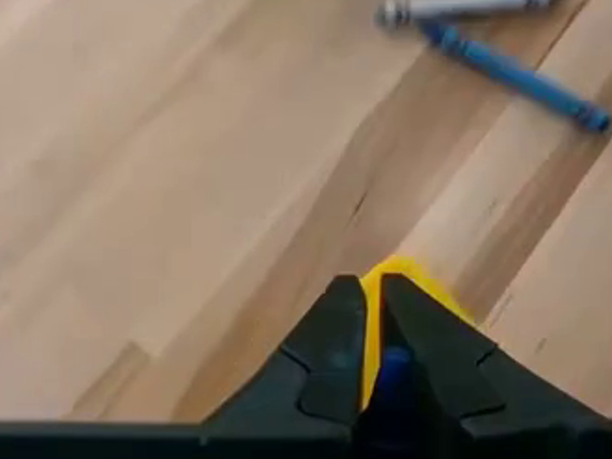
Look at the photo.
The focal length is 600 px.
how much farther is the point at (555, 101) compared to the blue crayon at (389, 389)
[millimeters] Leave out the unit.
172
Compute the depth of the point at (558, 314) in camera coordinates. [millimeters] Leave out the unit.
242
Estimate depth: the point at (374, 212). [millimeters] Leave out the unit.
243
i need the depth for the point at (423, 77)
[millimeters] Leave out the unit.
257
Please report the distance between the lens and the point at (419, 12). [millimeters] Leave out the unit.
258
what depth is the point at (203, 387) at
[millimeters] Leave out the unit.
225
